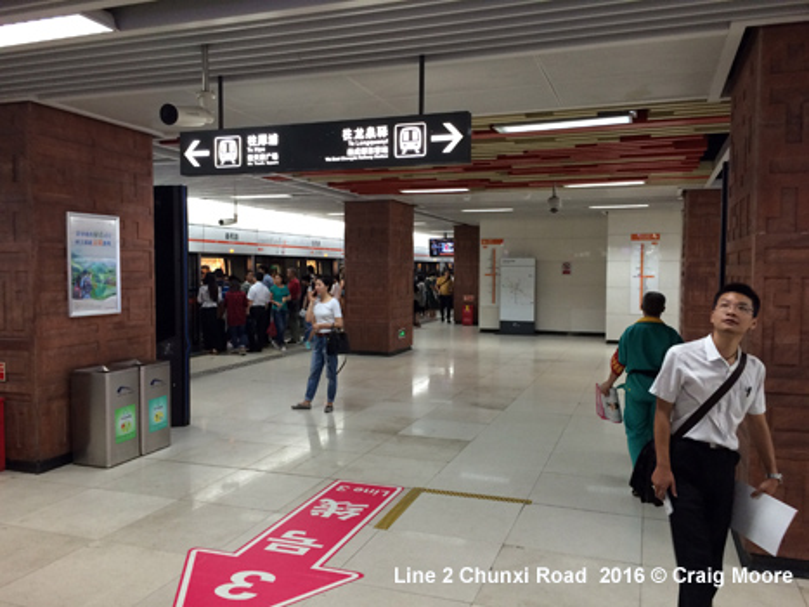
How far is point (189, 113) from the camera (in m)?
4.45
